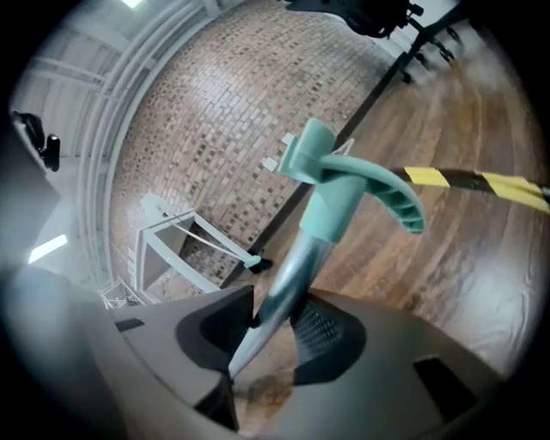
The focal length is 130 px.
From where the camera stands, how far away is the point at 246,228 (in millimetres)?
1132

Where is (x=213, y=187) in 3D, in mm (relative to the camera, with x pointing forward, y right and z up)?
(1056, -536, 277)

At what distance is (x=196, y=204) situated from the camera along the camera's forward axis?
110.3 cm

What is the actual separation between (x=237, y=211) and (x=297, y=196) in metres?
0.527

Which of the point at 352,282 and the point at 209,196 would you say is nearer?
the point at 352,282

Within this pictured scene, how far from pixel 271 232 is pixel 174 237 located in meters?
0.833

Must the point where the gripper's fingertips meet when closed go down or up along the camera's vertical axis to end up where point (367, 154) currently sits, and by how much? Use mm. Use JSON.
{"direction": "up", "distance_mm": 343}

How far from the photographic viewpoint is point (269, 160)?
97.3 centimetres

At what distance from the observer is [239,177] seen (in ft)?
3.355

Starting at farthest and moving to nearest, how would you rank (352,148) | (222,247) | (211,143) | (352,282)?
(222,247) > (211,143) > (352,148) > (352,282)

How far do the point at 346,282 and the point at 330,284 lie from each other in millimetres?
48

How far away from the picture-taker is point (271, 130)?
2.983ft

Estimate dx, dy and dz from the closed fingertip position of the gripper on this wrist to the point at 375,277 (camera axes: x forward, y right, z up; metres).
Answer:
(0.074, 0.183, -0.048)

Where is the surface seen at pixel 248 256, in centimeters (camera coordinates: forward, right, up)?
(111.2, -23.1, -33.0)

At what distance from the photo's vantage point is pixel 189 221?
3.308ft

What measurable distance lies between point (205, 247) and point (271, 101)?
1.449 meters

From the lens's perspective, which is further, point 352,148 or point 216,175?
point 216,175

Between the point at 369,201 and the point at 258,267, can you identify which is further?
the point at 258,267

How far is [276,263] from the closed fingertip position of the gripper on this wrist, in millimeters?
557

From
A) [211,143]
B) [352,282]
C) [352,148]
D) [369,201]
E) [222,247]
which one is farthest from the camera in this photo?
[222,247]

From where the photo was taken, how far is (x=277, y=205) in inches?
41.93

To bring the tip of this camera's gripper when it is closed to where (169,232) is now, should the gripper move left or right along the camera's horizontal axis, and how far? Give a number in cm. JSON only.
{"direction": "left", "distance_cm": 76.3}

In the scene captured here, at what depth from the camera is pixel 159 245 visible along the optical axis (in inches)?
23.44

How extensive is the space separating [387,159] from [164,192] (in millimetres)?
1689

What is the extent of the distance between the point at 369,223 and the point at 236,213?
1005 millimetres

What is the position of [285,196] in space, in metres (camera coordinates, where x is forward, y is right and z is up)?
(1.040, 0.089, 0.187)

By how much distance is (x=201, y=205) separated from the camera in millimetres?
1104
